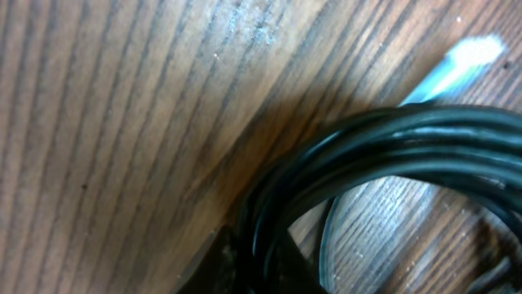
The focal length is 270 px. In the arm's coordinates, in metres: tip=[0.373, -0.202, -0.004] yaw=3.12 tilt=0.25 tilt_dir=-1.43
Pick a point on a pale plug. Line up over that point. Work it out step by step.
Pale plug: at (472, 53)
Where the gripper would land: (259, 241)
Offset right in the image ≈ 0.068 m
Offset up in the image ≈ 0.064 m
Image right, in the arm's axes = (cos(yaw), sin(yaw)) = (cos(3.12), sin(3.12)) = (-1.000, 0.022)
Image up, in the arm's axes = (-sin(yaw), cos(yaw)) = (-0.022, -1.000)
Move = offset right * image right + offset up * image up = 0.068 * (-1.000, 0.022) + 0.064 * (-0.022, -1.000) = (-0.069, -0.063) m
Target = tip + move = (0.373, -0.202) + (-0.069, -0.063) = (0.304, -0.265) m
Length of the move = sqrt((-0.069)^2 + (-0.063)^2) = 0.093 m
Already lined up (within 0.02 m)? 0.093 >= 0.02, so no
